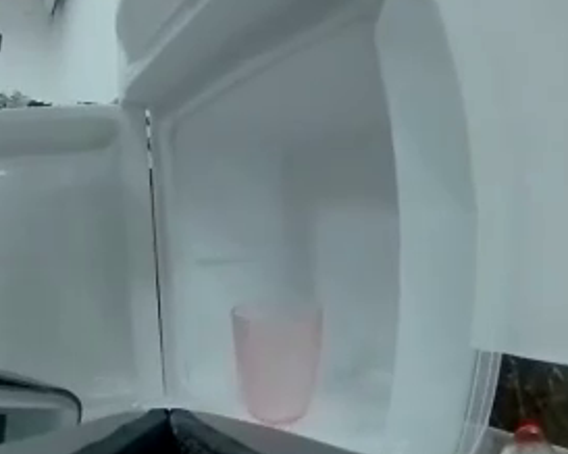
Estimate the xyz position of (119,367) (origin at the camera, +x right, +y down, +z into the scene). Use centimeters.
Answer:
(-17.1, 15.5, 28.8)

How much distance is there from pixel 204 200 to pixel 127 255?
100 mm

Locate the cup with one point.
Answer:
(275, 361)

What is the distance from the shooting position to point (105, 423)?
78mm

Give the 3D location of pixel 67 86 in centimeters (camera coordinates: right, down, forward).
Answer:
(-150.8, -109.4, 184.9)

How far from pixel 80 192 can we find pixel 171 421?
279mm

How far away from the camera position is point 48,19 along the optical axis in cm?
218.9

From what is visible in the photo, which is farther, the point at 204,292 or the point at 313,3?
the point at 204,292

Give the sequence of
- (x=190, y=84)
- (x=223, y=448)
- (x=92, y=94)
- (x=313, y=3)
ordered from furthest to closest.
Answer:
(x=92, y=94), (x=190, y=84), (x=313, y=3), (x=223, y=448)

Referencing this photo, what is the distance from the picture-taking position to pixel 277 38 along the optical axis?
20.7cm

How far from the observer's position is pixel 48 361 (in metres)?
0.253

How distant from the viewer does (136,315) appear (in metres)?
0.297

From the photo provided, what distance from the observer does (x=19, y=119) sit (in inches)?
9.66

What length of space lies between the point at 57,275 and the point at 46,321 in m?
0.053

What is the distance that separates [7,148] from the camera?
241mm

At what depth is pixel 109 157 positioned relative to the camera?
0.294 meters

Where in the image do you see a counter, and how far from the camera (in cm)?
(26,209), 25.2 cm

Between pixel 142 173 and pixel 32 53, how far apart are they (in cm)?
312.7

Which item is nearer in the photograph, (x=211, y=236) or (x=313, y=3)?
(x=313, y=3)
